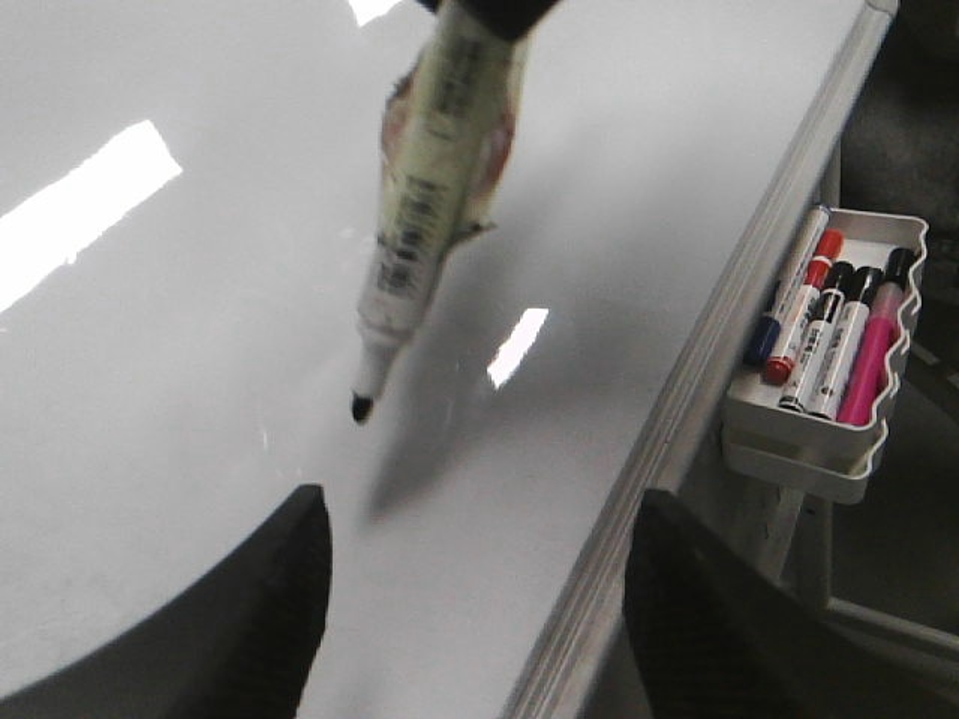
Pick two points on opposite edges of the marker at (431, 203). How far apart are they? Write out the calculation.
True size ≈ 2.7 cm
Edges: (381, 189), (490, 221)
Size in the image = √((490 − 381)² + (221 − 189)²) = 114 px
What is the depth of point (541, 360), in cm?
23.0
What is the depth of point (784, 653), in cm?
7.2
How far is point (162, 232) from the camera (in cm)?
21.9
